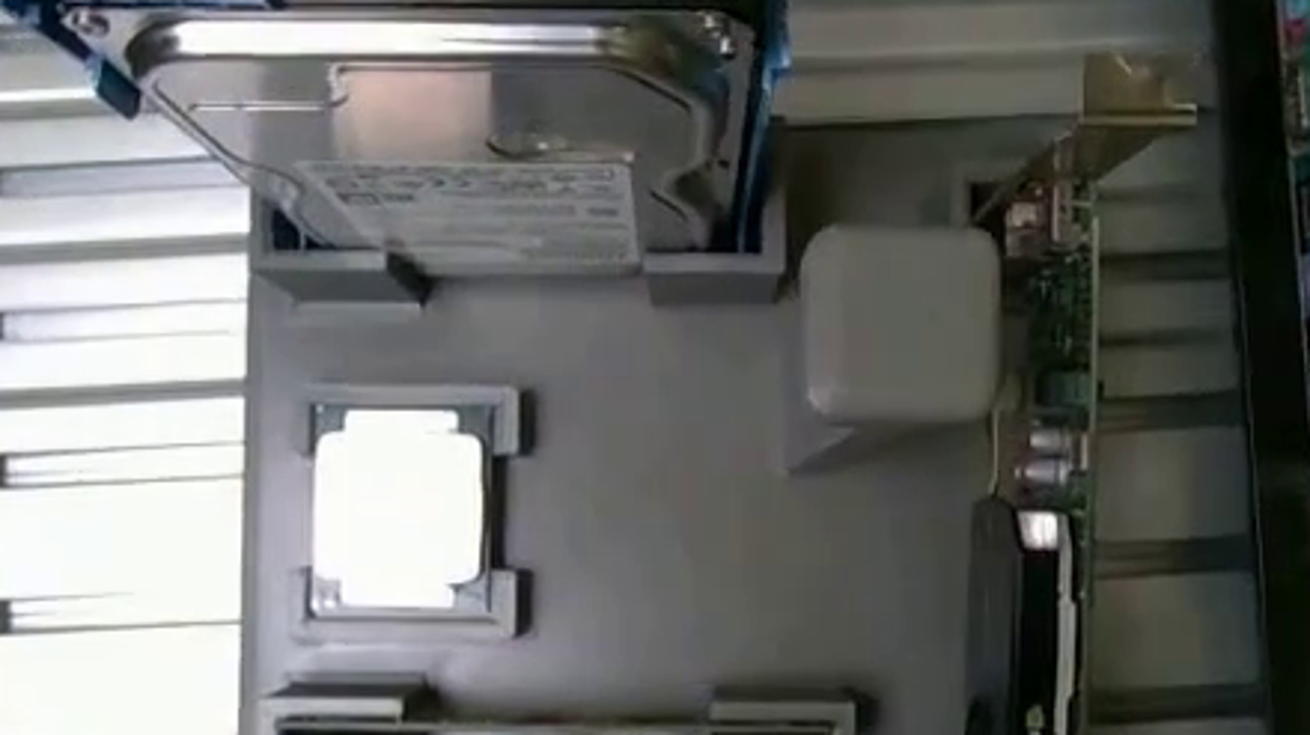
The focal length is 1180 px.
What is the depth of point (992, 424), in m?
0.30
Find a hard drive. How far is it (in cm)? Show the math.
Pixel: (465, 84)
Edges: (72, 52), (768, 92)
Span in pixels = √((768 - 72)² + (92 - 52)²) = 697 px
Actual span ≈ 10.9 cm
Distance from the camera = focal length × actual span / span in pixels = 1180 × 10.9 / 697 = 18.5 cm
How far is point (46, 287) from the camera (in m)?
0.32
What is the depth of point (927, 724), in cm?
30.6
